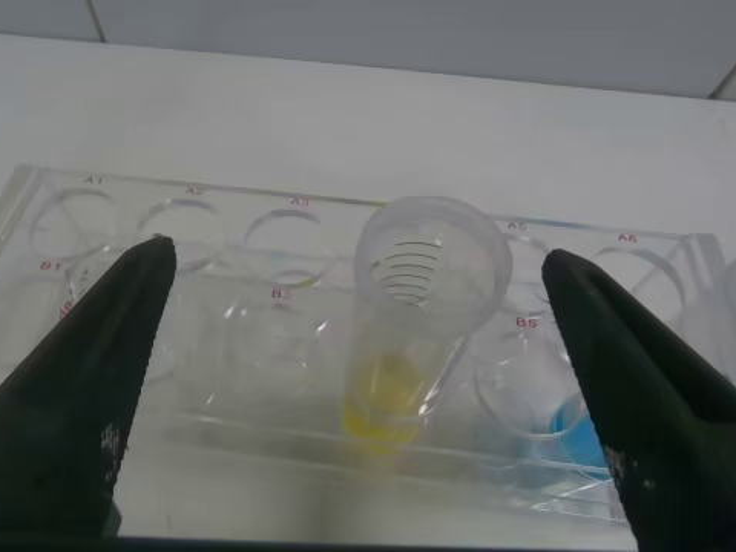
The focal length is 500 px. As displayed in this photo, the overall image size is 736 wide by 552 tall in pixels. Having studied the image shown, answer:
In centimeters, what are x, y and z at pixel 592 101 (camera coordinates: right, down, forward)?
(14.0, -10.9, 32.9)

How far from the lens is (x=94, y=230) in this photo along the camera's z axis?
23.5 cm

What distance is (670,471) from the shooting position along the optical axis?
0.080 meters

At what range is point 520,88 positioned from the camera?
13.02 inches

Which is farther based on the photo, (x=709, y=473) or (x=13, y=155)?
(x=13, y=155)

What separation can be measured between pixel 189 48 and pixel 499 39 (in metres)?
0.197

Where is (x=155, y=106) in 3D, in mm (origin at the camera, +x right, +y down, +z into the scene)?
(-128, -102, 288)

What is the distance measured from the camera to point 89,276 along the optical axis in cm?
22.0

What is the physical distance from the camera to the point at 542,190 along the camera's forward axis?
28.2 centimetres

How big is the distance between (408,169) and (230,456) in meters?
0.177

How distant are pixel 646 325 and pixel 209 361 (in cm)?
15.7

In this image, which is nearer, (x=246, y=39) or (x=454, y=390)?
(x=454, y=390)

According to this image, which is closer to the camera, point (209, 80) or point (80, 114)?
point (80, 114)

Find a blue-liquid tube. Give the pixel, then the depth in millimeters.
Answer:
[568,439], 169 millimeters

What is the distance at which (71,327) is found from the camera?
3.25 inches

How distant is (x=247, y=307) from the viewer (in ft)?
0.685

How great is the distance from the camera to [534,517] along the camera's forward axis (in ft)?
0.616

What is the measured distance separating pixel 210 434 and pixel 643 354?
15.5cm
